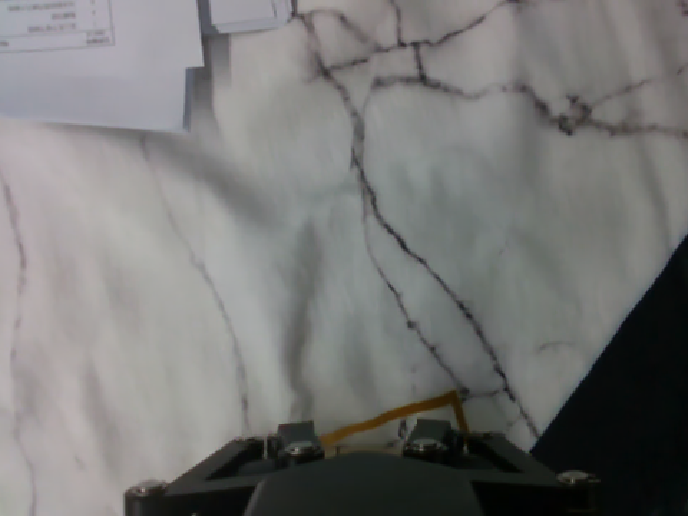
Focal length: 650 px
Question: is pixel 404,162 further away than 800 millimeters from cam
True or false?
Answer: false

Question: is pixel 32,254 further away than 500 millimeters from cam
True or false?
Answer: false

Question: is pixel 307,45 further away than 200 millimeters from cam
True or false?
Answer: true

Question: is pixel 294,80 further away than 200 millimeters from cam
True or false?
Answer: true

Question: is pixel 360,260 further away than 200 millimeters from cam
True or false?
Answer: true

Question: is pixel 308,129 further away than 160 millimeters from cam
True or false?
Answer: true

